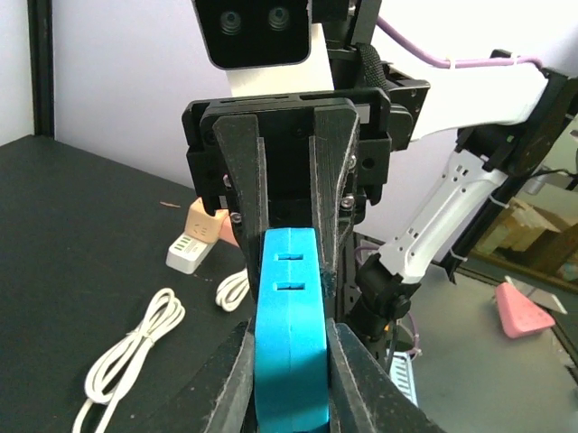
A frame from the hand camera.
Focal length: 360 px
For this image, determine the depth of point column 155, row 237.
63.3 centimetres
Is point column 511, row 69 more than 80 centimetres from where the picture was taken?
nope
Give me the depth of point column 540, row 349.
74.2 centimetres
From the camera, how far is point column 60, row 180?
67.3 centimetres
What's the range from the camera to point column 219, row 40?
13.8 centimetres
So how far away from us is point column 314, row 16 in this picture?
13.8 centimetres
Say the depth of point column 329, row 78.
17.4 centimetres
